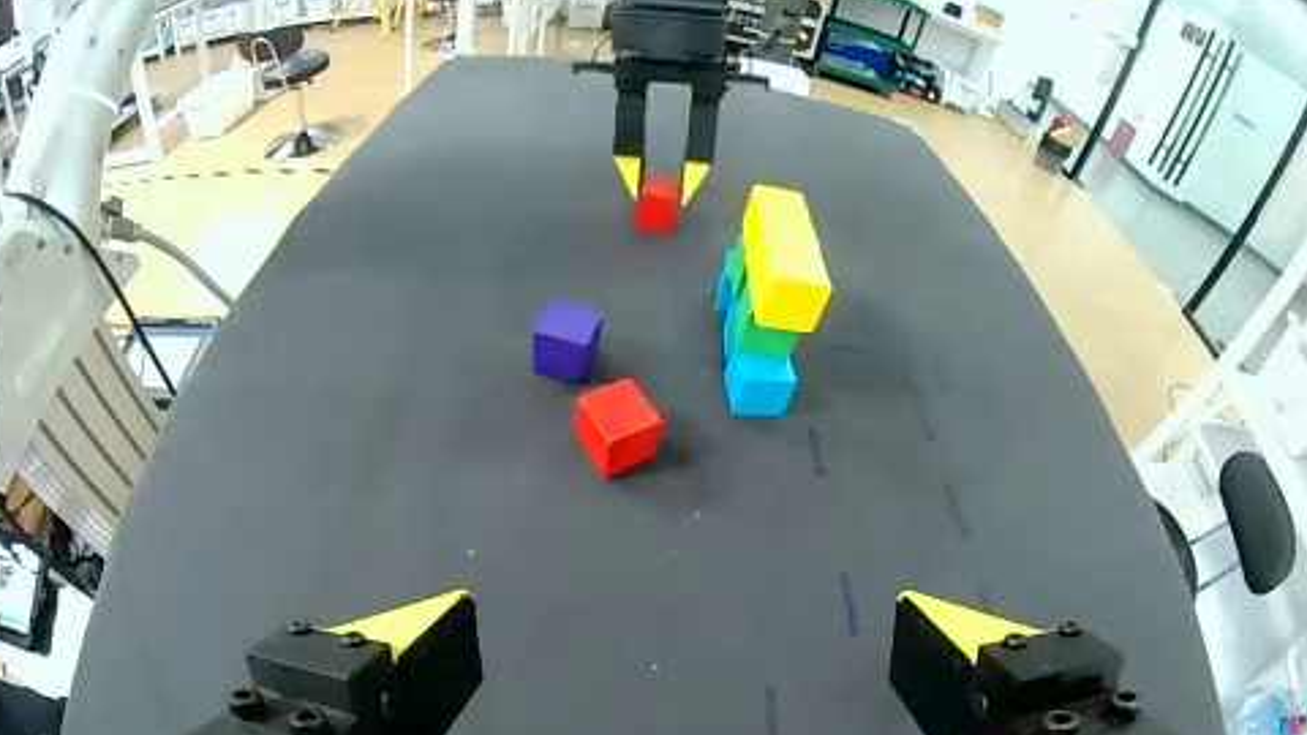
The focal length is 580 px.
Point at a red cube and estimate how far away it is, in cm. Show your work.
Location: (619, 426)
Endpoints: (599, 386), (638, 464)
Apparent size = √((638 − 599)² + (464 − 386)²) = 87 px
Real size ≈ 4.2 cm
Depth = focal length × real size / apparent size = 580 × 4.2 / 87 = 28.0 cm
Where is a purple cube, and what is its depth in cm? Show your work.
Location: (565, 344)
Endpoints: (567, 303), (567, 379)
Apparent size = 379 − 303 = 76 px
Real size ≈ 4.1 cm
Depth = focal length × real size / apparent size = 580 × 4.1 / 76 = 31.3 cm
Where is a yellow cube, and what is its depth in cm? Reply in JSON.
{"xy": [782, 254], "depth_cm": 27.4}
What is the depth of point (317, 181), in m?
1.757
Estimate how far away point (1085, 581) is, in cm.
28.9
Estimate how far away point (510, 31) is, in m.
2.306
